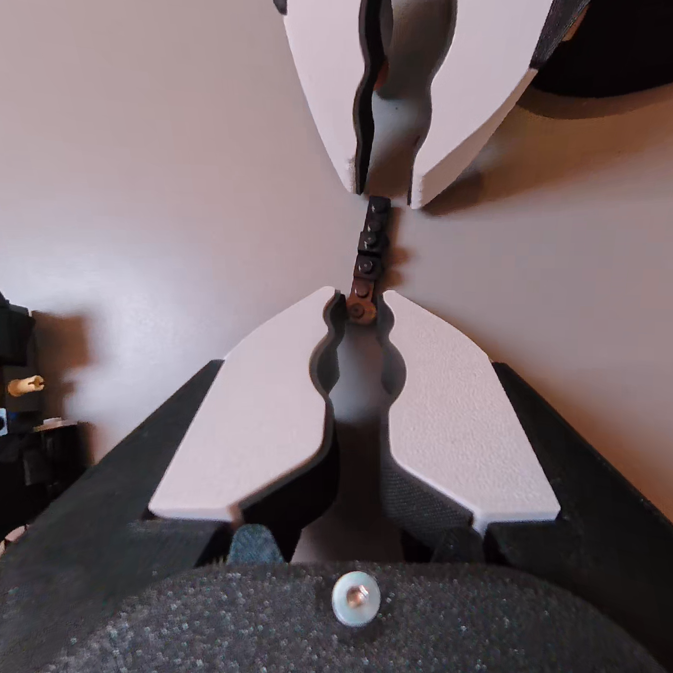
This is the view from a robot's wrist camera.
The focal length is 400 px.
**Question:** Along the viewing direction, how far away is the surface at <207, 172>? Reply in plain English.
**Answer:** Estimated at 0.161 metres.

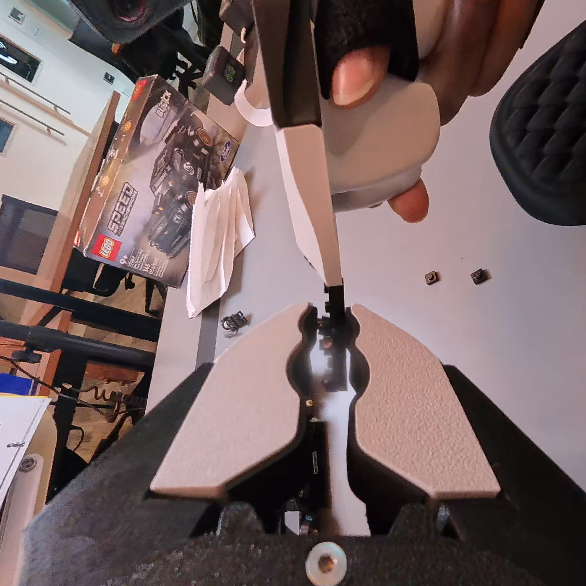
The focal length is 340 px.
**Question:** Along the viewing direction, how far away is the surface at <435, 301>? Reply in plain English.
**Answer:** Estimated at 0.235 metres.

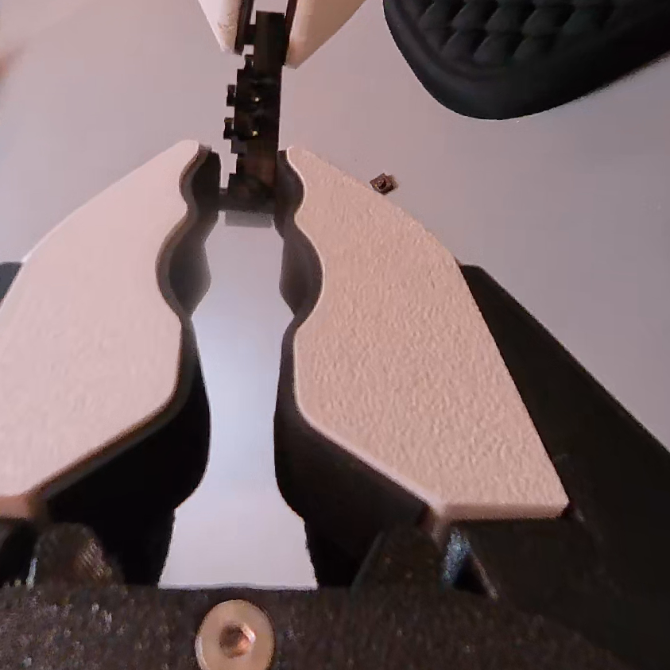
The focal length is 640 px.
**Question:** Along the viewing direction, how far away is the surface at <73, 346>? Reply in plain English.
**Answer:** Estimated at 0.078 metres.

